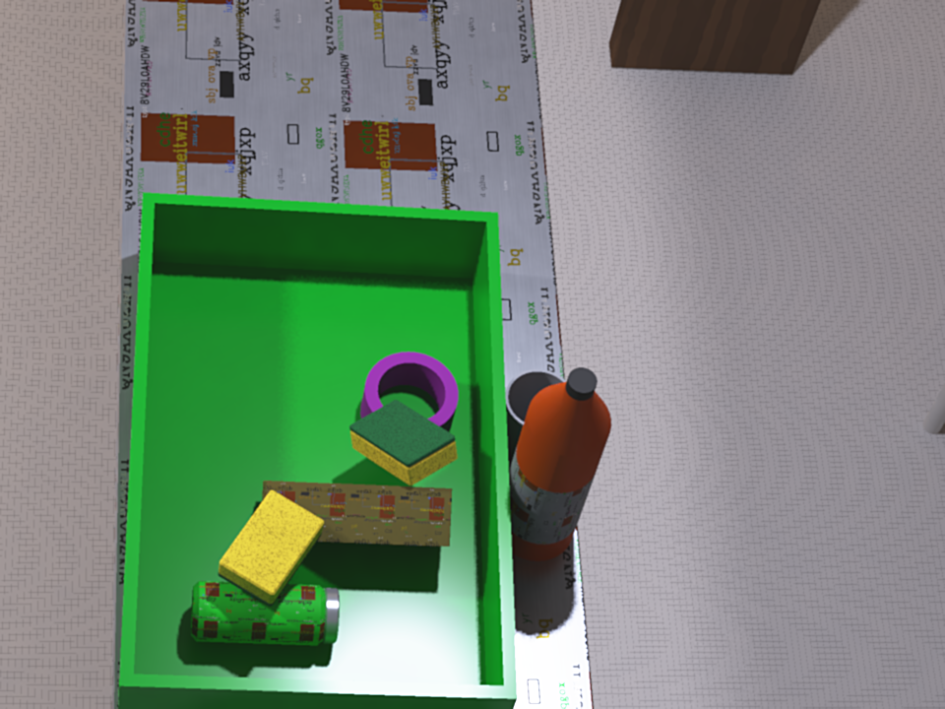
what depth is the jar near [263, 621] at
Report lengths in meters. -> roughly 2.7 meters
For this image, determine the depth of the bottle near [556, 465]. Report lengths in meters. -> roughly 2.7 meters
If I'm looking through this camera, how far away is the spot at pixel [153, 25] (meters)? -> roughly 3.2 meters
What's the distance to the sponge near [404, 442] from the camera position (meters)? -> roughly 2.8 meters
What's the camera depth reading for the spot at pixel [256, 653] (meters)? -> roughly 2.8 meters
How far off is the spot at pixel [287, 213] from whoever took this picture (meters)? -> roughly 2.9 meters
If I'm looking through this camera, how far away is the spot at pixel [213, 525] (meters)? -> roughly 2.9 meters
